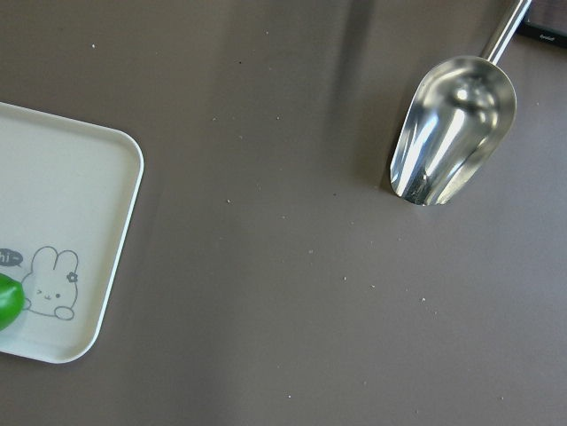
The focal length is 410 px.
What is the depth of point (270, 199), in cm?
41.1
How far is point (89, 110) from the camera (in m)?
0.41
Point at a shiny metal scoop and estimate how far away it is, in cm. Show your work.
Location: (462, 113)
Edges: (423, 77), (512, 122)
Size in pixels = √((512 - 423)² + (122 - 77)²) = 100 px
True size ≈ 9.9 cm
Distance from the camera = focal length · true size / size in pixels = 410 · 9.9 / 100 = 40.6 cm
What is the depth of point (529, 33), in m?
0.45
